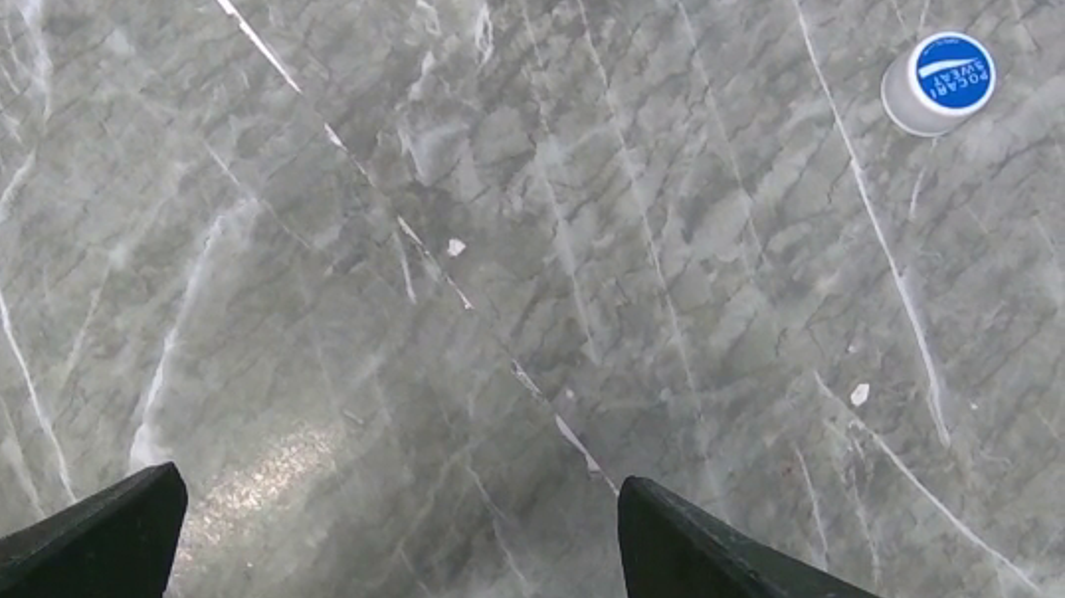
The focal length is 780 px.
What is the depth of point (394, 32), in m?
0.266
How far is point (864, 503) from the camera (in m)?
0.251
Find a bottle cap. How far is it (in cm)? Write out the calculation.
Location: (939, 84)
Edge pixels: (913, 49), (965, 119)
Size in the image = sqrt((965 - 913)^2 + (119 - 49)^2) = 87 px
Physical size ≈ 2.8 cm
Distance = focal length * physical size / size in the image = 780 * 2.8 / 87 = 25.1 cm
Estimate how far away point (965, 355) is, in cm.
25.6
